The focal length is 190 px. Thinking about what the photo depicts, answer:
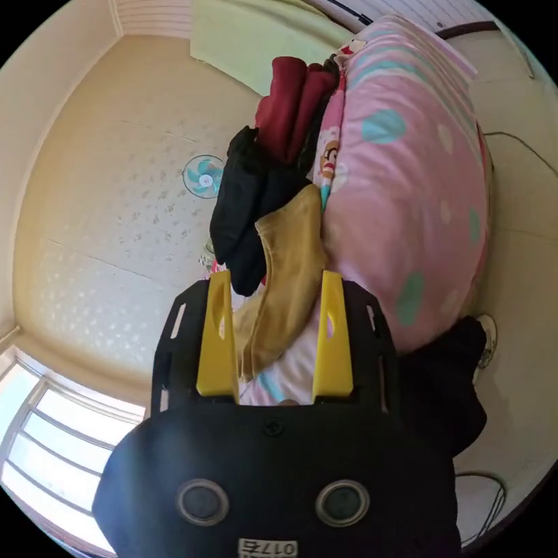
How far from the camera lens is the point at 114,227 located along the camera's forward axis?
1200 mm

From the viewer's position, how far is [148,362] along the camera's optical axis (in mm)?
1595

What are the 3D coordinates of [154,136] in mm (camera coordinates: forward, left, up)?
(1098, 987, 1141)

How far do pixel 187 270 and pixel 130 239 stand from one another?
561mm

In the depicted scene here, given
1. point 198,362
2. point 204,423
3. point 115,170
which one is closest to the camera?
point 204,423

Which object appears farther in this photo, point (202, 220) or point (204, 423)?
point (202, 220)

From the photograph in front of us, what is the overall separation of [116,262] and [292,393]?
1.787 metres

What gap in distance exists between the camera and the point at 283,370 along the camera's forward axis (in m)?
0.213

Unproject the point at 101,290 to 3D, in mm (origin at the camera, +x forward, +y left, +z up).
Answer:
(1281, 1590, -105)

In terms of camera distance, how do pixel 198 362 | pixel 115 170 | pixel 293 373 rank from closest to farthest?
pixel 198 362
pixel 293 373
pixel 115 170

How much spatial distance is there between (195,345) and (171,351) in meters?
0.011

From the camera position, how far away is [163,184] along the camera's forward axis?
1.256 metres

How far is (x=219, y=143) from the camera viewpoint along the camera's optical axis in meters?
1.287

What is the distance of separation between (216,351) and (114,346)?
2.220 metres

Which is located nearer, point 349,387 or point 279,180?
point 349,387

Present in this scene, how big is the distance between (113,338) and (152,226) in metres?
1.188

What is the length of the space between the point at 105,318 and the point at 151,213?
1.090 metres

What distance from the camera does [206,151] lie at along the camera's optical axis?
1265mm

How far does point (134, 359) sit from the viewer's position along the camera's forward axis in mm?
1537

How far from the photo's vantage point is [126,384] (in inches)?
60.26

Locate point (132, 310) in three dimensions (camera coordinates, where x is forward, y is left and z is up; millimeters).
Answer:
(1433, 1321, -286)

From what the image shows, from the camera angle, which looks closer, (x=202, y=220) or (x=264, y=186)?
(x=264, y=186)

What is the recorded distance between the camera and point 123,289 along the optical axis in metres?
1.363
